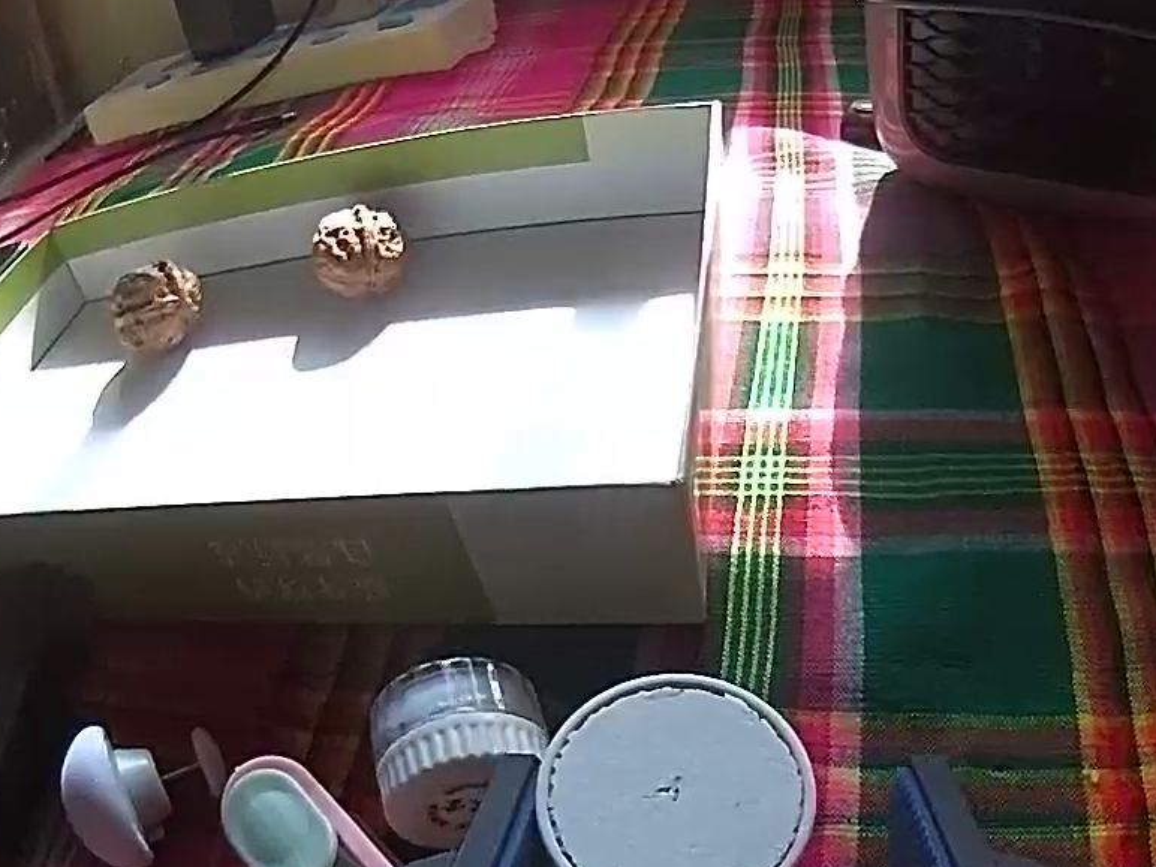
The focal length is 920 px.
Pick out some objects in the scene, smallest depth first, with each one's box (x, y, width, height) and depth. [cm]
clear jar with white lid: [370, 656, 178, 193], 12.3 cm
brown walnut: [108, 261, 94, 94], 22.4 cm
brown walnut: [310, 204, 96, 94], 22.6 cm

